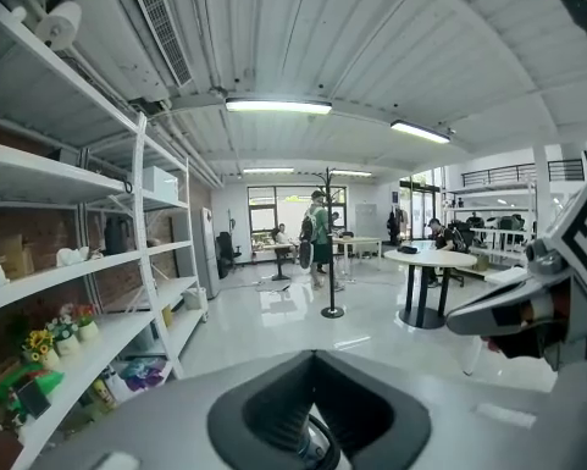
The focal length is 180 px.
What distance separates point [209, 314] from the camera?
2.31 m.
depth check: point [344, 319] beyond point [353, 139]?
No.
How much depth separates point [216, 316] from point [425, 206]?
2.87 m.
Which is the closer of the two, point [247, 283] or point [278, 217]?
Point [247, 283].
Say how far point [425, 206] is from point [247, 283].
5.73 m.
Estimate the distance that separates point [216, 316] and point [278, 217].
3.92 m.
